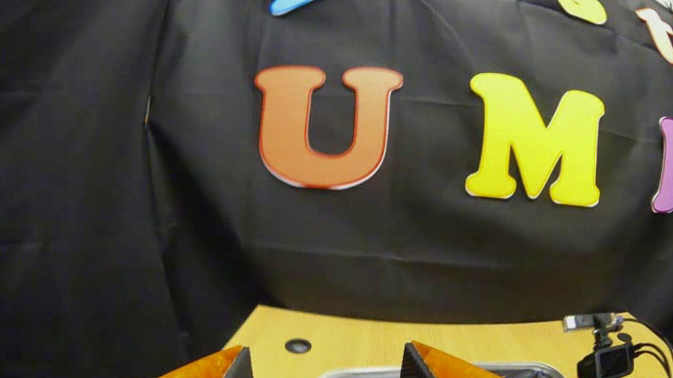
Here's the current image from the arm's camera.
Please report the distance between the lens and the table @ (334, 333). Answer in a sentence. The range from the camera to the table @ (334, 333) is 0.567 m.
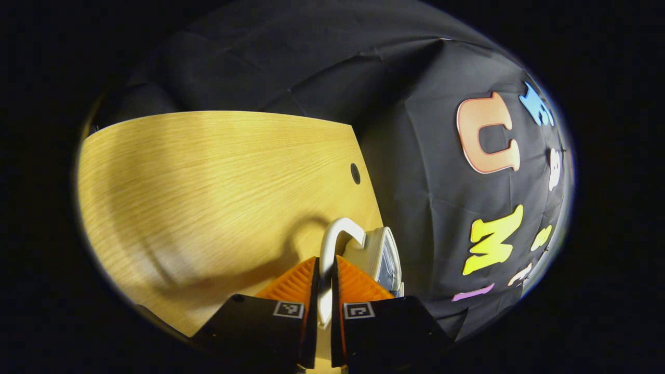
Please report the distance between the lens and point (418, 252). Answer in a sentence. The range from the camera to point (418, 252) is 0.541 m.
